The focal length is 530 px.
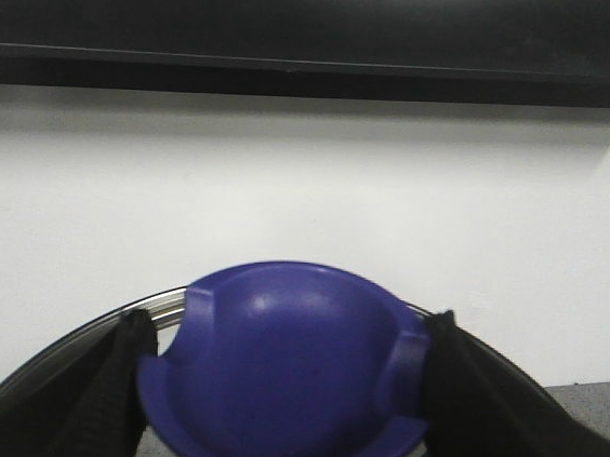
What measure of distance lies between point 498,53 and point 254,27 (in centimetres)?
16.0

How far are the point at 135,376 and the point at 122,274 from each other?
335mm

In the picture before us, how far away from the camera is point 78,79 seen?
0.29 metres

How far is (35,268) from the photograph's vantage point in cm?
39.6

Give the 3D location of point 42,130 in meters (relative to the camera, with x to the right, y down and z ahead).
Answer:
(-0.177, -0.067, 0.355)

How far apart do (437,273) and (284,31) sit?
260 mm

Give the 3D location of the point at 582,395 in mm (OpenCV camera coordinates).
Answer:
(274, 165, 550)

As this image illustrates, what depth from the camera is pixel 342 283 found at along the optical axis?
0.13 meters

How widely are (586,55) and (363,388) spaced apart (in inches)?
13.42

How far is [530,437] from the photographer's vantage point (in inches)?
2.88

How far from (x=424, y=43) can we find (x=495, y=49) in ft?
0.16

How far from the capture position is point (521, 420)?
77 millimetres

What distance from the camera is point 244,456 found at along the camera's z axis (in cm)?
10.4

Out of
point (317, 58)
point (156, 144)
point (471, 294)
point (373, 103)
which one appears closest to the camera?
point (317, 58)

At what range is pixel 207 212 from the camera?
0.41 meters

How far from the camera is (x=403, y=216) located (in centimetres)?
44.6

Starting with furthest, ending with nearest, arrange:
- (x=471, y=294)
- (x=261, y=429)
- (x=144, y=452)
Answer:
(x=471, y=294)
(x=144, y=452)
(x=261, y=429)

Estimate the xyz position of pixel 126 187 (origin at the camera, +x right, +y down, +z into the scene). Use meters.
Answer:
(-0.130, -0.030, 0.384)

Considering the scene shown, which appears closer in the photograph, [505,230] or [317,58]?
[317,58]

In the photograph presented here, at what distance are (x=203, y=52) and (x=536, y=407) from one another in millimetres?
271

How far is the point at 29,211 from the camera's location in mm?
376

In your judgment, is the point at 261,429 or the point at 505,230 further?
the point at 505,230
